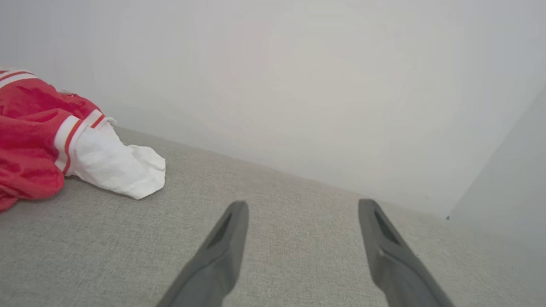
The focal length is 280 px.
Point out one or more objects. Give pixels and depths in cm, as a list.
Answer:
- garment [13,141]: 27.2 cm

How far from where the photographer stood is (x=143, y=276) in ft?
0.76

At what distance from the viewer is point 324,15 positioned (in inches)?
21.97

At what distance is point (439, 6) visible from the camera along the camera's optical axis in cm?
54.4

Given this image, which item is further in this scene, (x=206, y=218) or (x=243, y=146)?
(x=243, y=146)

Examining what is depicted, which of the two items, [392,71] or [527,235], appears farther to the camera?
[527,235]

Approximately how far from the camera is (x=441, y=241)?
0.40m

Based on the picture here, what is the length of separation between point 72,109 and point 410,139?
0.64 m

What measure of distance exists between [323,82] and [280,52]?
10.8 centimetres

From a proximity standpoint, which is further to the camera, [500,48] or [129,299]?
[500,48]

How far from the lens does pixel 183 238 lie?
10.83 inches

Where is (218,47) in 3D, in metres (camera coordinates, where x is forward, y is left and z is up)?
(0.587, 0.105, 0.207)

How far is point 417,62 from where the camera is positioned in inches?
23.09

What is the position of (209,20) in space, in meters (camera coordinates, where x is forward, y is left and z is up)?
(0.569, 0.119, 0.251)

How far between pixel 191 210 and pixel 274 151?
0.38 metres

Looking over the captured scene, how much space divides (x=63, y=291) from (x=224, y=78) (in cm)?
48.1

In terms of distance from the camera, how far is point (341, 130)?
65.1cm

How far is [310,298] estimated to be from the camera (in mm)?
245
